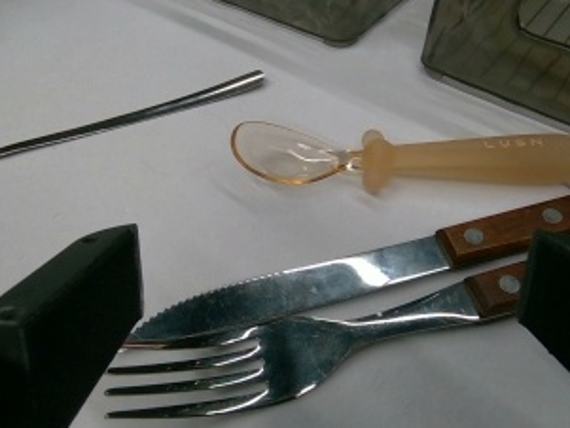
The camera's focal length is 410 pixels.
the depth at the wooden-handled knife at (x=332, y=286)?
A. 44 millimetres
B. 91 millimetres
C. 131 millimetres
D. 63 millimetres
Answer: C. 131 millimetres
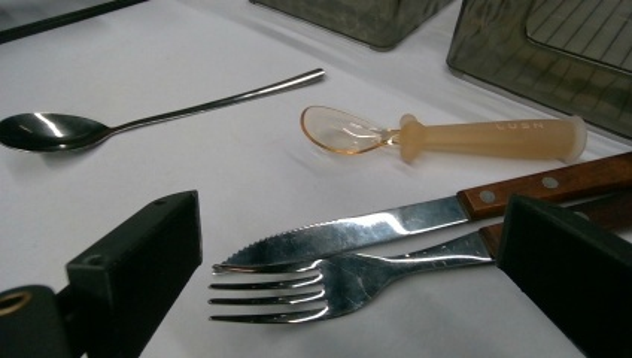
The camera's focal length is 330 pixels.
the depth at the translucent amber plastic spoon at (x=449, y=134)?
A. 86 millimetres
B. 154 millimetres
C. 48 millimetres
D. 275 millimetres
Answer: B. 154 millimetres
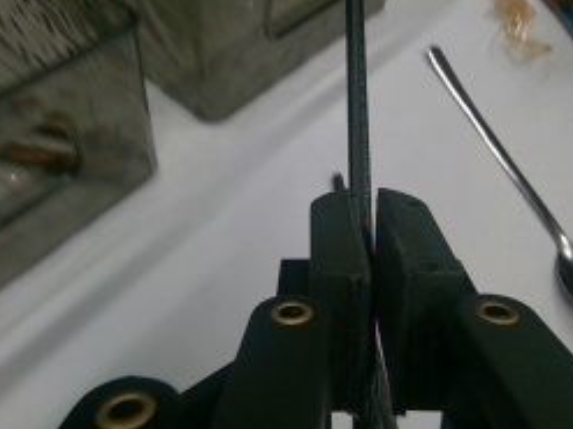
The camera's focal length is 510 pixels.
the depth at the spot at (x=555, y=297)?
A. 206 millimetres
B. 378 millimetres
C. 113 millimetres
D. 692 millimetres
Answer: A. 206 millimetres
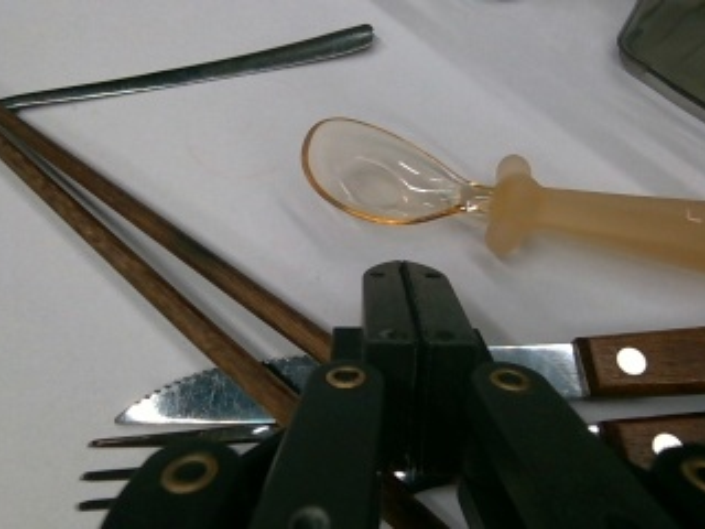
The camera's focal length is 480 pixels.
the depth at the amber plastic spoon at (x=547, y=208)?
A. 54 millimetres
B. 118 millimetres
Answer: B. 118 millimetres
